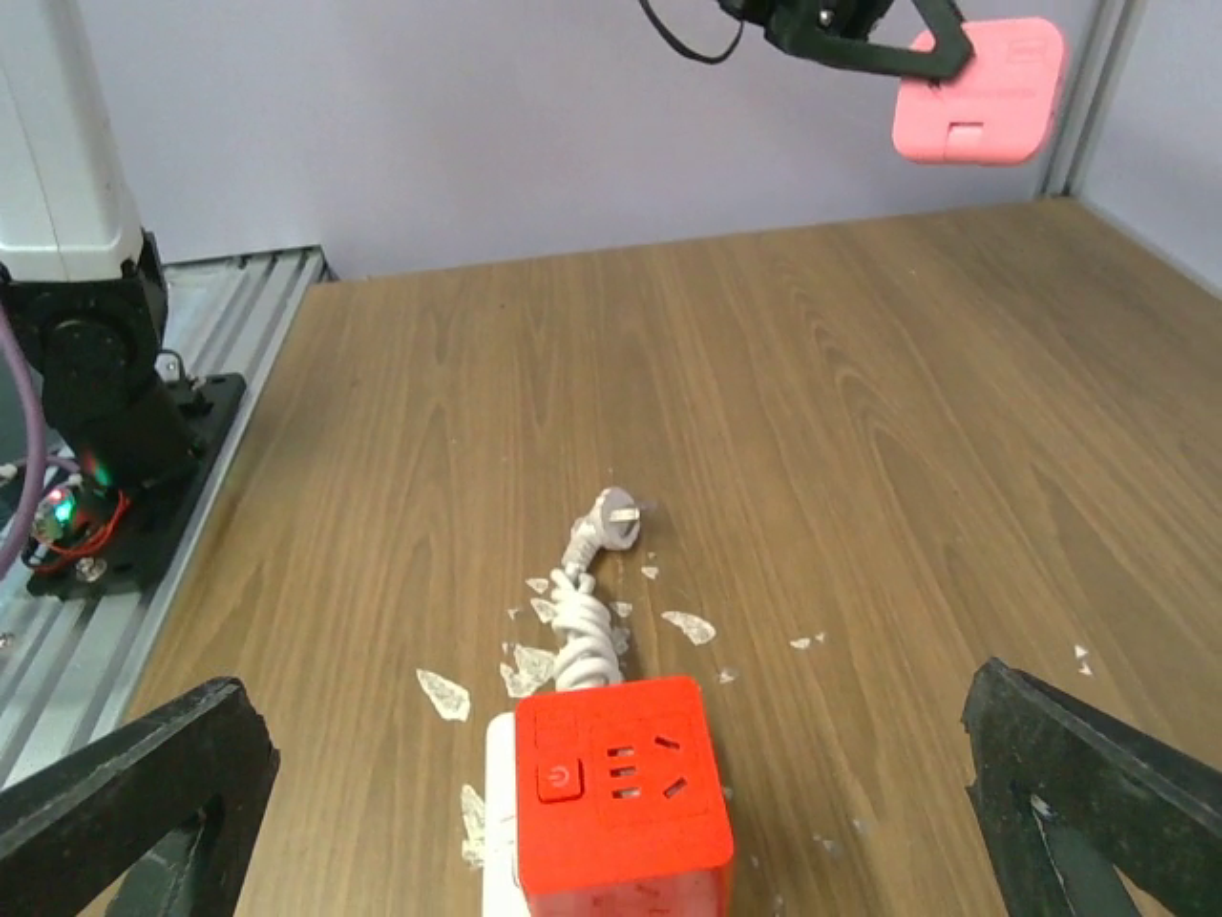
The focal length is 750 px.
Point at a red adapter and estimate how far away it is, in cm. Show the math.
Location: (625, 835)
Edge pixels: (519, 800), (723, 796)
Apparent size = √((723 - 519)² + (800 - 796)²) = 204 px
Physical size ≈ 5.8 cm
Distance from the camera = focal length · physical size / apparent size = 750 · 5.8 / 204 = 21.3 cm
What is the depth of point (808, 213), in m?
0.71
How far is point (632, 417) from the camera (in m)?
0.48
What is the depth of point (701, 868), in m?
0.20
